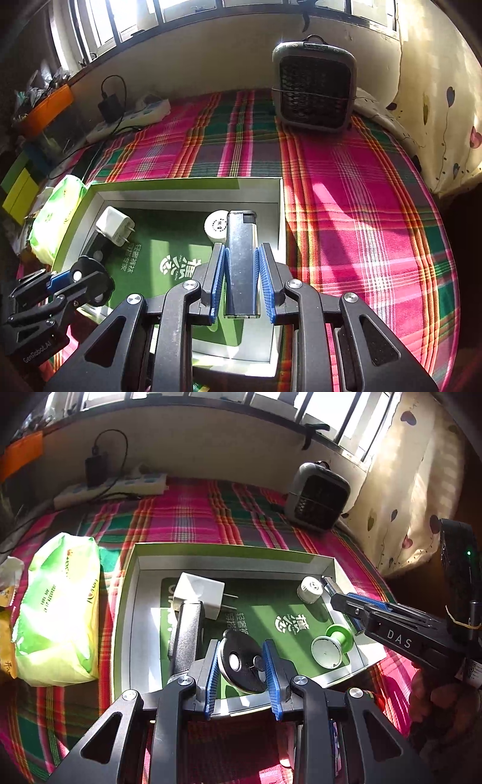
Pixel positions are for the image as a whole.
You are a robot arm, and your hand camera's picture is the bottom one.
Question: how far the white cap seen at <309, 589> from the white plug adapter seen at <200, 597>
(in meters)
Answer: 0.118 meters

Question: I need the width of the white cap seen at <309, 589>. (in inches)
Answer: 1.1 inches

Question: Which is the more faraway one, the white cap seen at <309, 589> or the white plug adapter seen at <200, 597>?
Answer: The white cap

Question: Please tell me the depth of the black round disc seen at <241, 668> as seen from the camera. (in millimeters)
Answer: 100 millimeters

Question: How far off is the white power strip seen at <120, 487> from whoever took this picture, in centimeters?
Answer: 24.8 centimeters

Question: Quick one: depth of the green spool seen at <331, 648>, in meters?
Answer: 0.144 meters

